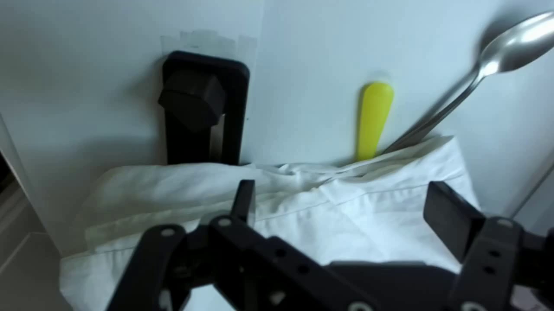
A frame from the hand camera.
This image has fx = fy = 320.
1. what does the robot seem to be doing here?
handling a white cloth
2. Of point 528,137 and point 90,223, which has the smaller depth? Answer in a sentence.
It's point 90,223.
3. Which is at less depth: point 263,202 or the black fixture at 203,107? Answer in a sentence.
Pretty sure it's the black fixture at 203,107.
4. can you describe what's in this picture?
a black gripper is over a folded white cloth on a pale surface, with a metal spoon, a yellow handle-like piece and a black fixture with a knob near the cloth.
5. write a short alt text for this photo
black gripper above a white cloth beside a spoon and a yellow handle.
